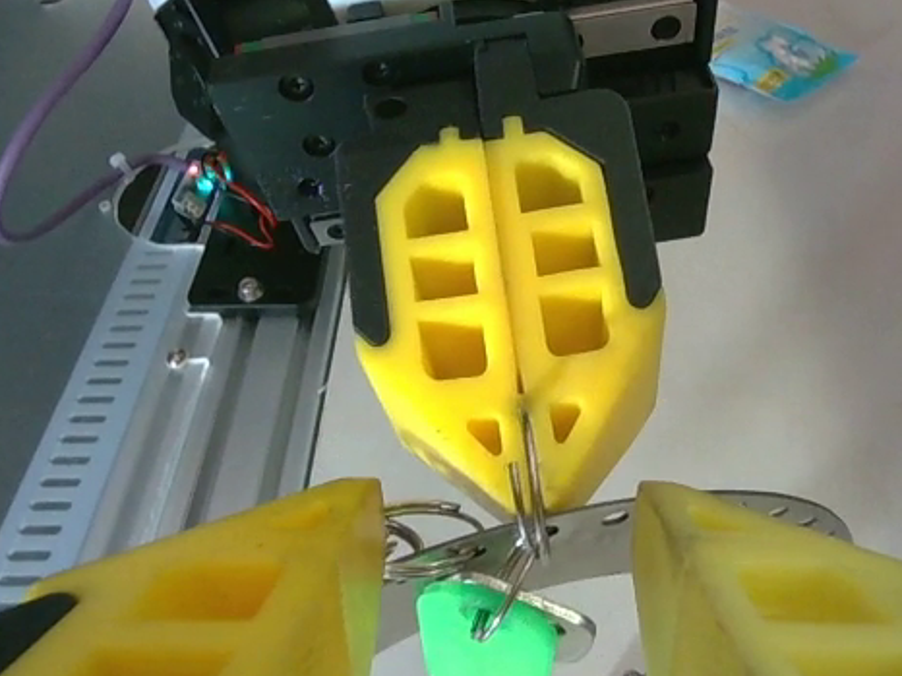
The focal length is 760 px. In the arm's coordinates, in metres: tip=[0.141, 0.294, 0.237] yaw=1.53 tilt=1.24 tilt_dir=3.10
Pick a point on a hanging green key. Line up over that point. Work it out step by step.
Hanging green key: at (484, 645)
Spot straight below the gripper: (512, 581)
Offset right in the picture ≈ -0.004 m
Offset up in the picture ≈ -0.007 m
Picture right, in the arm's axes = (cos(yaw), sin(yaw)) = (cos(1.53), sin(1.53)) = (0.041, 0.999)
Picture up, in the arm's axes = (-sin(yaw), cos(yaw)) = (-0.999, 0.041)
Move = offset right * picture right + offset up * picture up = -0.004 * (0.041, 0.999) + (-0.007) * (-0.999, 0.041) = (0.007, -0.004) m
New position = tip + move = (0.141, 0.294) + (0.007, -0.004) = (0.148, 0.290) m
Length of the move = sqrt(0.007^2 + (-0.004)^2) = 0.008 m
Lined up before moving (within 0.02 m)? 0.008 < 0.02, so yes
